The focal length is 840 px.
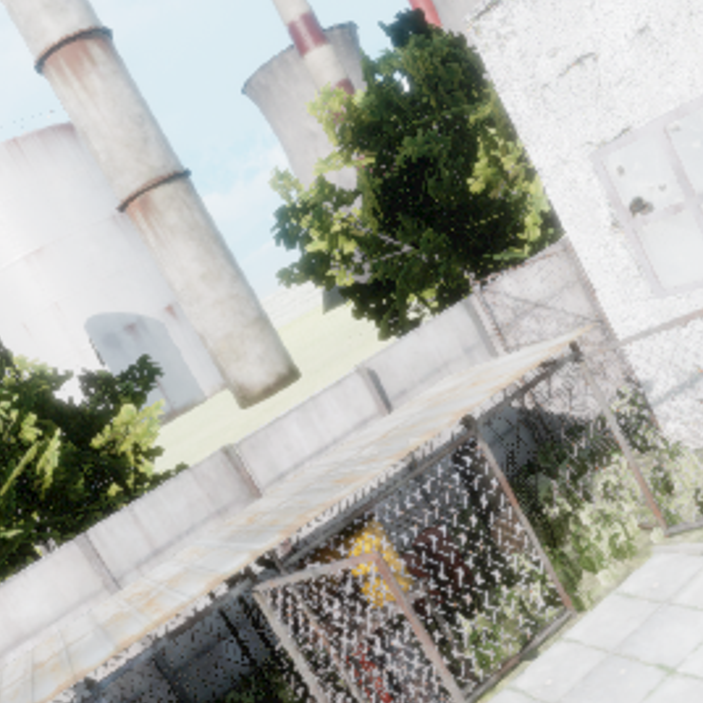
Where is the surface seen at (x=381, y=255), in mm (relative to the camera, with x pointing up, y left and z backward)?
(2130, -745, -19612)

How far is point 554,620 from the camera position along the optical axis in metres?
10.7

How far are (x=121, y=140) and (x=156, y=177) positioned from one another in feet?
10.7

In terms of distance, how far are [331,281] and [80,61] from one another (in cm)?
4587

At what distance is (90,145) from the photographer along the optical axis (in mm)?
61642

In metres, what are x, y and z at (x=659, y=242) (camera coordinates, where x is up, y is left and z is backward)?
(1.85, -5.41, -14.62)

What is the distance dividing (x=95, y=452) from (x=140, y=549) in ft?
7.66

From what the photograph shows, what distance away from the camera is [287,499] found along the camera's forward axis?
456 inches

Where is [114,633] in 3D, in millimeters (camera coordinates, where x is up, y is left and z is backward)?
(-3179, 2633, -9270)

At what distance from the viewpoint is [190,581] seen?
9729 mm

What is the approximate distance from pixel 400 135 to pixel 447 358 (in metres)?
6.44

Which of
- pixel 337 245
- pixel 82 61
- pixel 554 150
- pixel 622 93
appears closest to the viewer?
pixel 622 93

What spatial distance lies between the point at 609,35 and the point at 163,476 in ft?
34.5

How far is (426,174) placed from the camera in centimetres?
1931

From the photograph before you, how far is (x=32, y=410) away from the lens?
53.7ft

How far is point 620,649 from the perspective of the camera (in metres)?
9.59

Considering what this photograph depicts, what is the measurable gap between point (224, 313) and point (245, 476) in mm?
47469

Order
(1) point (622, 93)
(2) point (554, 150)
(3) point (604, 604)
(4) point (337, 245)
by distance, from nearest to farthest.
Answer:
1. (3) point (604, 604)
2. (1) point (622, 93)
3. (2) point (554, 150)
4. (4) point (337, 245)

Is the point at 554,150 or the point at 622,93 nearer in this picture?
the point at 622,93

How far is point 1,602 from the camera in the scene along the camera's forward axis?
13.3 metres

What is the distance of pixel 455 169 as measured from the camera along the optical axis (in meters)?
19.3
